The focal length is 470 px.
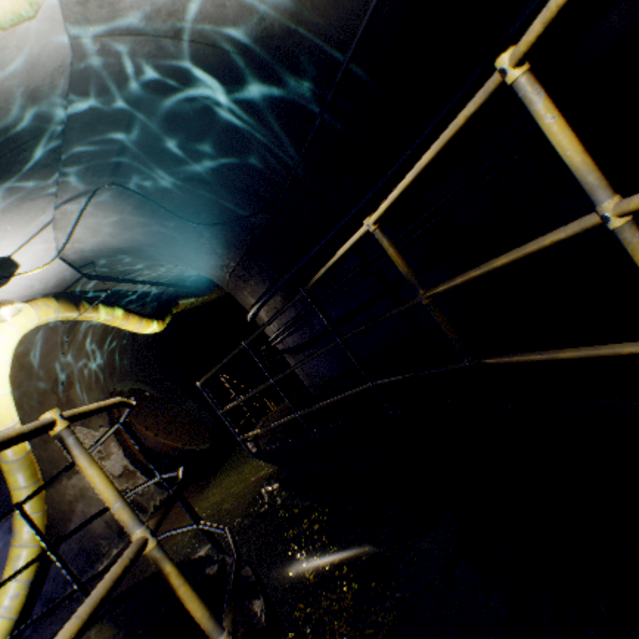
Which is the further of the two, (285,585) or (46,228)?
(46,228)

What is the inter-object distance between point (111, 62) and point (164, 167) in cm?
139

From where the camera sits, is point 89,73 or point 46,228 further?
point 46,228

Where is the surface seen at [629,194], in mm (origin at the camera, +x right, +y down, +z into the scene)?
(1846, -735, 2950)

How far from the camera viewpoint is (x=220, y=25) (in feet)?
12.9

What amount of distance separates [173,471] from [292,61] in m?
3.41

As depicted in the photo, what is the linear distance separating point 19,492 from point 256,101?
244 inches

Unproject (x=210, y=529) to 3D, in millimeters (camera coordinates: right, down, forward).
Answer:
(-739, 1419, 3063)

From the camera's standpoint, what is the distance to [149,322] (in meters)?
10.1

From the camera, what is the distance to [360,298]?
557 centimetres

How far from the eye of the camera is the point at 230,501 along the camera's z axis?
937 centimetres

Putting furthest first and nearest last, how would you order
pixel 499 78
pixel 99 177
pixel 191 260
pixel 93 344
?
pixel 93 344, pixel 191 260, pixel 99 177, pixel 499 78

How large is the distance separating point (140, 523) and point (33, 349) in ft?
26.2

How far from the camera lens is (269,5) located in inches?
145

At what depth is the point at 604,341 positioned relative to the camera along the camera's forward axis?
248 cm

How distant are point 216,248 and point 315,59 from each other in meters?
3.09

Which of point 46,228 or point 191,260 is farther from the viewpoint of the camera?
point 191,260

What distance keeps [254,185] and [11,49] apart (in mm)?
2551

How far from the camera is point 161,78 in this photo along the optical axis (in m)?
4.38

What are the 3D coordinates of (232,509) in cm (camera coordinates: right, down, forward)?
(-166, 362, 864)

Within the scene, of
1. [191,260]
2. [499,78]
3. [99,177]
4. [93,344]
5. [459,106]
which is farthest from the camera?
[93,344]

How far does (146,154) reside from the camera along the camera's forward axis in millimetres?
5225

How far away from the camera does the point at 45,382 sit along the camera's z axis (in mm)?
8644
